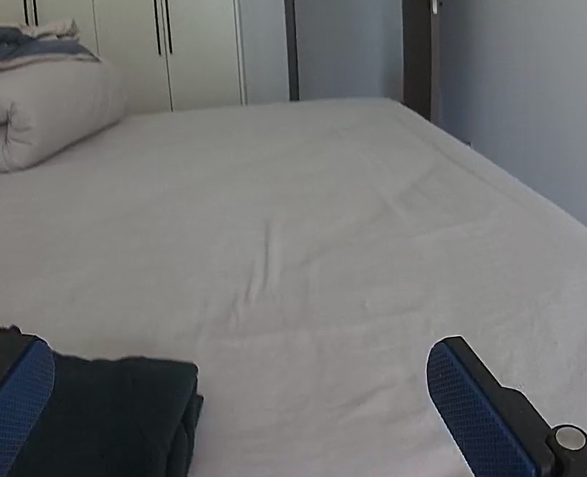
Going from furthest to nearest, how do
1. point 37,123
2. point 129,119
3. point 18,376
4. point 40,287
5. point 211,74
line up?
point 211,74, point 129,119, point 37,123, point 40,287, point 18,376

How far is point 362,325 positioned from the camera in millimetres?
480

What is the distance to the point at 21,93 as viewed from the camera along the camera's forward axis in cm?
108.5

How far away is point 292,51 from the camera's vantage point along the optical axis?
283.5 centimetres

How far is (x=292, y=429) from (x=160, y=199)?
603 millimetres

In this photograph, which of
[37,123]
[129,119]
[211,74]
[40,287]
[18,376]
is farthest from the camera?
[211,74]

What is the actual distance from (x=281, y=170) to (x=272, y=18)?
2050 mm

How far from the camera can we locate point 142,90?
7.921 ft

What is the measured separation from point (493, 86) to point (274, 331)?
1.92 meters

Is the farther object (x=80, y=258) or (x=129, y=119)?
(x=129, y=119)

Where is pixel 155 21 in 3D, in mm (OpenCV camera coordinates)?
(-743, -1207, 2264)

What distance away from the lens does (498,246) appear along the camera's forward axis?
0.64 m

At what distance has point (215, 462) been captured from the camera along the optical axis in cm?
32.3

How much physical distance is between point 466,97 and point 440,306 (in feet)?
6.52

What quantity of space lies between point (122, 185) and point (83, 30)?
6.243 feet

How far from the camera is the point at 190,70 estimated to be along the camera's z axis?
2.38 meters

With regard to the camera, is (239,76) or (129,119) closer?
(129,119)

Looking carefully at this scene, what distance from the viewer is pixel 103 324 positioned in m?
0.49

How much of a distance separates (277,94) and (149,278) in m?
2.42

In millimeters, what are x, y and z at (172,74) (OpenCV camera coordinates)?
(-662, -916, 2384)

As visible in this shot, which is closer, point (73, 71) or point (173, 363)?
point (173, 363)

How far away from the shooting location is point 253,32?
2.54 metres

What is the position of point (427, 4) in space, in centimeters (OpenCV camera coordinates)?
(72.6, -119.2, 209.7)
